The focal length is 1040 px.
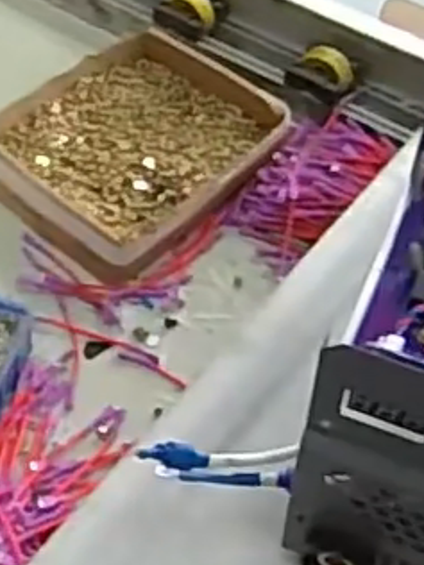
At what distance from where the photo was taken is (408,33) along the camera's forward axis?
0.910 meters

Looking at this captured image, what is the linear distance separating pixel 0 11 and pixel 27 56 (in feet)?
0.234

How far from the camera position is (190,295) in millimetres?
819

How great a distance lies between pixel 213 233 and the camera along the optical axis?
2.809 feet

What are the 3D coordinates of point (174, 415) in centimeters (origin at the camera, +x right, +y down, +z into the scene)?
(-2.5, 8.8, 68.9)

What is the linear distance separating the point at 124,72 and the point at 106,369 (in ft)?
0.987

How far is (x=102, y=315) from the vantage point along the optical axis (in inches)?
31.58

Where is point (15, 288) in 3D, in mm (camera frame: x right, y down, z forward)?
(-154, 5, 805)

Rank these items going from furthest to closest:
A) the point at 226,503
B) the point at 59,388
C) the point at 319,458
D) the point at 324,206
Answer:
1. the point at 324,206
2. the point at 59,388
3. the point at 226,503
4. the point at 319,458

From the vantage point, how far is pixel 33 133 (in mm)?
879

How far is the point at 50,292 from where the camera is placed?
0.810m

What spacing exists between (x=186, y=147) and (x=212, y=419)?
0.288 meters

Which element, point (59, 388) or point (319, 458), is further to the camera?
point (59, 388)

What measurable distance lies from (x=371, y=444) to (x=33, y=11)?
65.3 cm

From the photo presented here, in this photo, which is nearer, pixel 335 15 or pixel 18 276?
pixel 18 276

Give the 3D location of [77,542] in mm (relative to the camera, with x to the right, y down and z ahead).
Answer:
(-78, 151, 602)

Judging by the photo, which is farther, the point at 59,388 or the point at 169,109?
the point at 169,109

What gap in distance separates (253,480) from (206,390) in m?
0.109

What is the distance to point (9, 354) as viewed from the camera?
2.364 feet

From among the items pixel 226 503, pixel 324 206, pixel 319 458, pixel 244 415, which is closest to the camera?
pixel 319 458

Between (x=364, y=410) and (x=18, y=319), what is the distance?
0.328 metres

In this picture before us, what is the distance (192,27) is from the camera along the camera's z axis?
950 millimetres

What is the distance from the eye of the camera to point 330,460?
515mm
